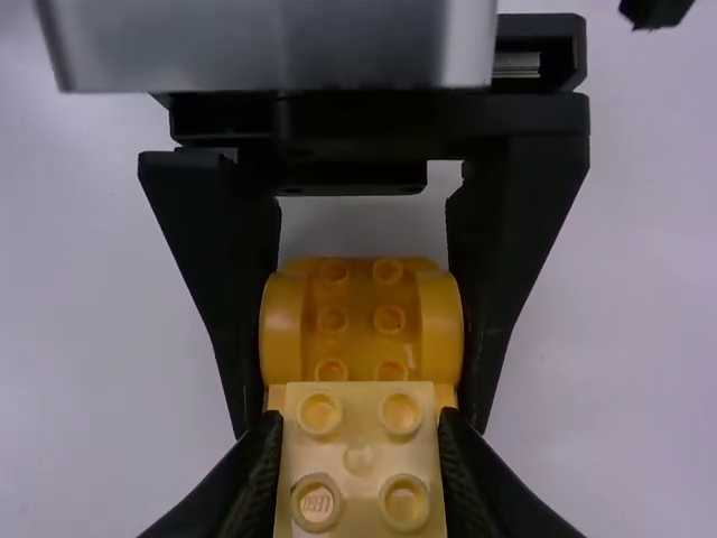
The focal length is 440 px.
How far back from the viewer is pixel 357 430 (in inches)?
3.48

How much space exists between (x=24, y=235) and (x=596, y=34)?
32.1cm

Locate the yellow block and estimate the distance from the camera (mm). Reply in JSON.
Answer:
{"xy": [359, 457], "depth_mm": 86}

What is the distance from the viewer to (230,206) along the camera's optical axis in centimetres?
9.7

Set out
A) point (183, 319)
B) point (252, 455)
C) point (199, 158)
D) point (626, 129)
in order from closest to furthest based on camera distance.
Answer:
point (252, 455) → point (199, 158) → point (183, 319) → point (626, 129)

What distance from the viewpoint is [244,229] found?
0.103 metres

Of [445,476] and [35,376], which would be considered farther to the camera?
[35,376]

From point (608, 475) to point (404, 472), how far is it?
0.276 ft

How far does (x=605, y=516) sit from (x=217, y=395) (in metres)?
0.121

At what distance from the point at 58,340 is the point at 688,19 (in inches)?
15.14

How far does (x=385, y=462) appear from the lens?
0.085 metres

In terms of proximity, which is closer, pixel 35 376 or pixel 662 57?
pixel 35 376

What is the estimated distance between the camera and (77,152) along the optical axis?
20.0 cm

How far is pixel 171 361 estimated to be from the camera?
14.7 cm

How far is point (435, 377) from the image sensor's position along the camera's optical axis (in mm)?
102

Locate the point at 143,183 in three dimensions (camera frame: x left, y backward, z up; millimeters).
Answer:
(46, -94, 20)

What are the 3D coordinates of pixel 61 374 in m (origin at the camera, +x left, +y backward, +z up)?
(0.099, -0.143, -0.033)

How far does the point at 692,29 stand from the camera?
271 millimetres
